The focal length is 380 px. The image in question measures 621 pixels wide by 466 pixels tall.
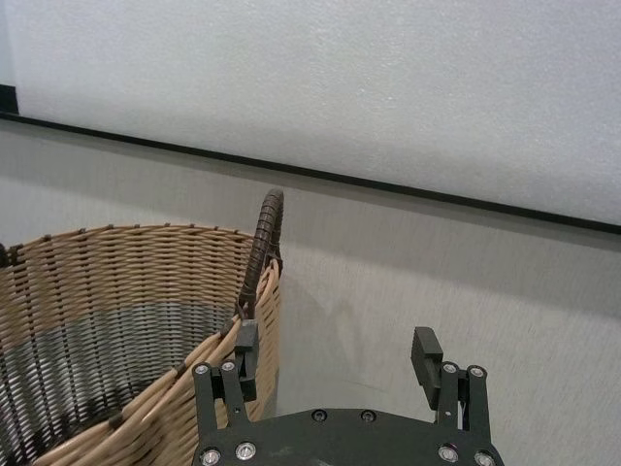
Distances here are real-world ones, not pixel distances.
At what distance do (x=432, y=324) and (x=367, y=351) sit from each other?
0.120 metres

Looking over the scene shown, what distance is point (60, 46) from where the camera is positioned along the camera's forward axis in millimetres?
596

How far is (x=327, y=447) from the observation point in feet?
0.335

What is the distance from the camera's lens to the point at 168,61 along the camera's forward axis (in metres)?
0.556

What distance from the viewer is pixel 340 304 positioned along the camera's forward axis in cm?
62.9

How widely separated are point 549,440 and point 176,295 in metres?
0.630

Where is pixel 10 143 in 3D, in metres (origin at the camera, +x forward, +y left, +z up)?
(0.712, 0.565, 0.173)

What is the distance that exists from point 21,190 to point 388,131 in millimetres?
711

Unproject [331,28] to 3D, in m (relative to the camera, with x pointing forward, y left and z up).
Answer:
(0.484, -0.027, 0.263)

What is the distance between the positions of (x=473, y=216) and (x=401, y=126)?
0.534 ft

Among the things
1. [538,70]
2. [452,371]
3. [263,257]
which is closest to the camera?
[452,371]

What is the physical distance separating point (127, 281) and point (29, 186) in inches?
14.61

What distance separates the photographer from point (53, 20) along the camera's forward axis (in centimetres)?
58.5

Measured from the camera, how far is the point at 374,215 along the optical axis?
56.9 cm

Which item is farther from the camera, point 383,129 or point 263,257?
point 383,129

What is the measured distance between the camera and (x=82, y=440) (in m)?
0.186

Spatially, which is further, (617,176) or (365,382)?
(365,382)

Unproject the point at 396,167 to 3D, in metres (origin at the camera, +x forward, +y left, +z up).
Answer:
(0.518, -0.116, 0.091)

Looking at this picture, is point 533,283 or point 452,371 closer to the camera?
point 452,371

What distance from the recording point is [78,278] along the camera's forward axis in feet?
1.660

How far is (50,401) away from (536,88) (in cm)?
72.8

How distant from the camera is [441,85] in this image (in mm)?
470

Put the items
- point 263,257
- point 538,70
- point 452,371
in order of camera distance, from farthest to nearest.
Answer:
point 538,70
point 263,257
point 452,371
